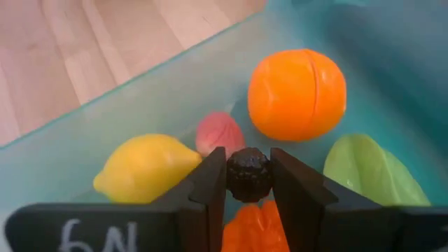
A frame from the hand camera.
The breadth of the orange fruit at (297, 92) is about 5.2 cm.
Of the orange fruit at (297, 92) and the dark bumpy berry, nearest the camera position is the dark bumpy berry.
